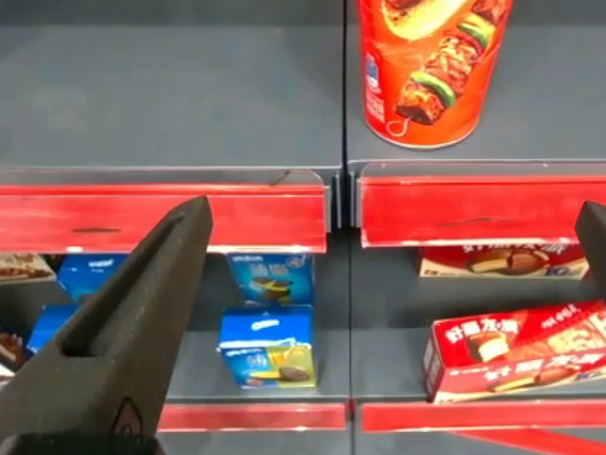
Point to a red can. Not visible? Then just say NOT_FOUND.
431,47
